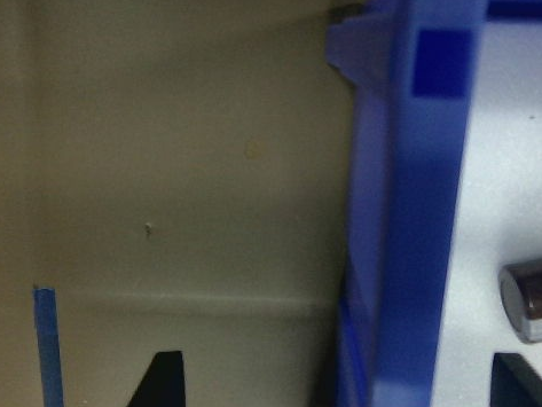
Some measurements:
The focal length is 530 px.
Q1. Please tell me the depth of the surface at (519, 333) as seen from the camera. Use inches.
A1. 7.9 inches

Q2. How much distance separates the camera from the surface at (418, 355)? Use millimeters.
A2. 106 millimeters

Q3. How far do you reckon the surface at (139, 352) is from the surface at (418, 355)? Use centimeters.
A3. 17.9 centimeters

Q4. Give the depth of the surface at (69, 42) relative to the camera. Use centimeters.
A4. 21.4 centimeters

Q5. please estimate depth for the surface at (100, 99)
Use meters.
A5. 0.220 meters

